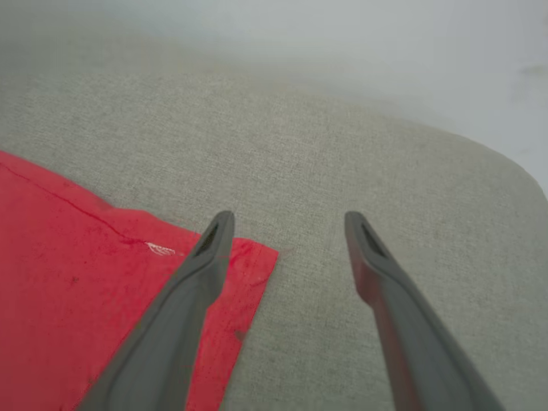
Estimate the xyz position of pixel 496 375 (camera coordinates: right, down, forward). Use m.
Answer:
(0.164, 0.126, 0.191)

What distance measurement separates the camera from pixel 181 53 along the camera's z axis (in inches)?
12.48

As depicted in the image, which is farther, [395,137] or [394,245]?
[395,137]

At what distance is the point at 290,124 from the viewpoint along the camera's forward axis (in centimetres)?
27.8

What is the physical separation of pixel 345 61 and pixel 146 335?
48.6 cm

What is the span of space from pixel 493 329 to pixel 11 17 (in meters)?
0.588

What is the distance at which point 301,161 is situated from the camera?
0.254 m

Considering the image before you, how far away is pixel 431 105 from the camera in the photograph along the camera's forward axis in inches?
18.20

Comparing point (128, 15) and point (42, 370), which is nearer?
point (42, 370)

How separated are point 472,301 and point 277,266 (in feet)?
0.528

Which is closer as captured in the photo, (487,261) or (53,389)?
(53,389)

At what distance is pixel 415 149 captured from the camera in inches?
11.43

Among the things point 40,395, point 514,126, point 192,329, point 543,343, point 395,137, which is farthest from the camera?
point 514,126

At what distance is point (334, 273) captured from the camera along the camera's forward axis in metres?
0.208

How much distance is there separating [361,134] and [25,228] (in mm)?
293

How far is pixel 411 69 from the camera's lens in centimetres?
42.3

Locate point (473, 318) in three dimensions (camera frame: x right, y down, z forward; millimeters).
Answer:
(156, 89, 208)

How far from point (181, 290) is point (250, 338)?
0.408ft

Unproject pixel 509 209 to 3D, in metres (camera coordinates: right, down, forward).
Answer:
(0.244, 0.004, 0.272)

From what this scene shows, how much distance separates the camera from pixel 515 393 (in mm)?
188

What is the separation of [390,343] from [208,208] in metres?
0.172

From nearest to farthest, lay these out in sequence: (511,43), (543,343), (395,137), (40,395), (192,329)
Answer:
(192,329), (40,395), (543,343), (395,137), (511,43)

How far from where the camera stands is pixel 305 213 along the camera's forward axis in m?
0.228
